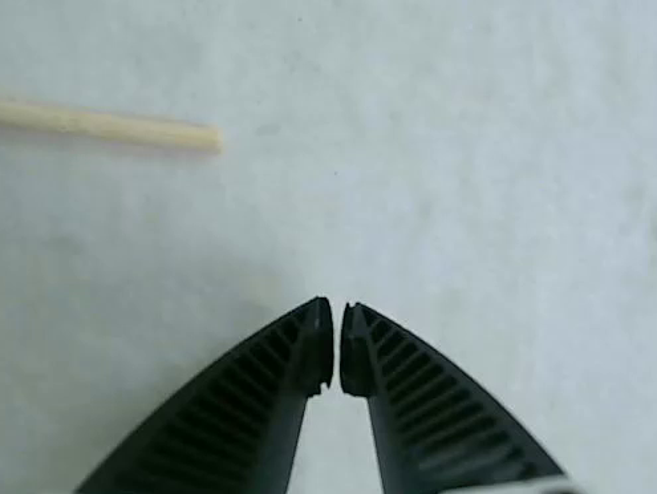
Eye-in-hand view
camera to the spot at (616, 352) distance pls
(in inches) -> 8.0 inches
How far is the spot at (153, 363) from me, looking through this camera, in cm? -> 15.6 centimeters
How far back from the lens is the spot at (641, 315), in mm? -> 206 millimeters
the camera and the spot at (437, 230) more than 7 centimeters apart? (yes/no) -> yes
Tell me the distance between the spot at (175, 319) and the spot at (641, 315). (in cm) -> 15.6 centimeters
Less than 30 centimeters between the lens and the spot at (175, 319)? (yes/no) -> yes
